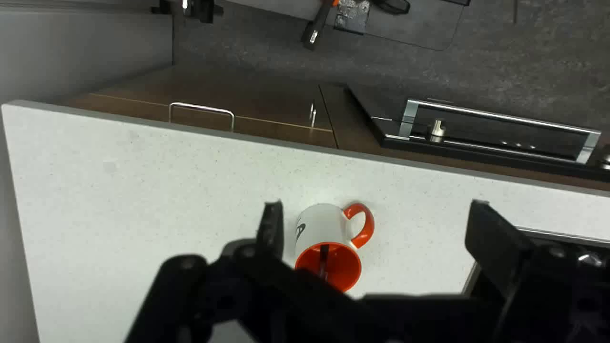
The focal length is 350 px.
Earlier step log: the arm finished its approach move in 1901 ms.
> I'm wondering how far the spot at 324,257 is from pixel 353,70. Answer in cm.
97.9 centimeters
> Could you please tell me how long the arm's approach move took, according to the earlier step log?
The approach move took 1901 ms.
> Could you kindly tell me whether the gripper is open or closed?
The gripper is open.
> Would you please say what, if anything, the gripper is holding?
The gripper does not appear to be holding anything.
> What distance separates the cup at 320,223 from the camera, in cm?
45.9 centimeters
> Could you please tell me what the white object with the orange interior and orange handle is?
A mug
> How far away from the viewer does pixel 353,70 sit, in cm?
129.7 centimeters
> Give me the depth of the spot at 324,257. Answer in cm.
46.4 centimeters
